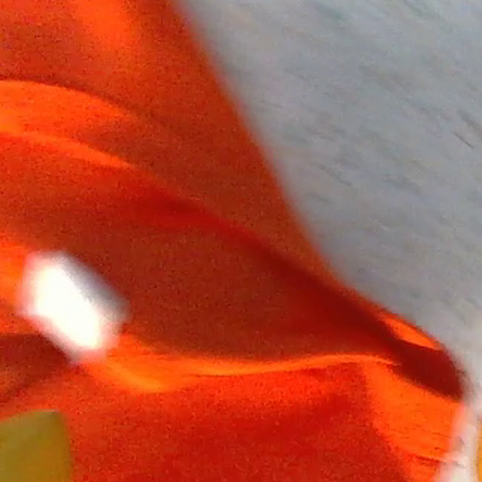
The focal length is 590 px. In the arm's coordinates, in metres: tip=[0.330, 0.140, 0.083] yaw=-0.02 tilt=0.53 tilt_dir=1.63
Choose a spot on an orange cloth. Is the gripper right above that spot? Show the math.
Orange cloth: at (232, 457)
Going straight down, the gripper lands at: (280, 377)
Error right in the image ≈ -0.012 m
Error up in the image ≈ -0.017 m
Image right, in the arm's axes = (cos(yaw), sin(yaw)) = (cos(-0.02), sin(-0.02)) = (1.000, -0.020)
Image up, in the arm's axes = (-sin(yaw), cos(yaw)) = (0.020, 1.000)
Move = error right · image right + error up · image up = -0.012 · (1.000, -0.020) + (-0.017) · (0.020, 1.000) = (-0.012, -0.017) m
Target = tip + move = (0.330, 0.140) + (-0.012, -0.017) = (0.318, 0.123) m
Length of the move = √((-0.012)² + (-0.017)²) = 0.021 m
Lined up (within 0.02 m)? 0.021 ≥ 0.02, so no
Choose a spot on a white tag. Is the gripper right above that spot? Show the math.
White tag: at (70, 303)
Going straight down, the gripper lands at: (280, 377)
Error right in the image ≈ -0.047 m
Error up in the image ≈ 0.020 m
Image right, in the arm's axes = (cos(yaw), sin(yaw)) = (cos(-0.02), sin(-0.02)) = (1.000, -0.020)
Image up, in the arm's axes = (-sin(yaw), cos(yaw)) = (0.020, 1.000)
Move = error right · image right + error up · image up = -0.047 · (1.000, -0.020) + 0.020 · (0.020, 1.000) = (-0.047, 0.021) m
Target = tip + move = (0.330, 0.140) + (-0.047, 0.021) = (0.283, 0.161) m
Length of the move = √((-0.047)² + 0.021²) = 0.051 m
Lined up (within 0.02 m)? 0.051 ≥ 0.02, so no
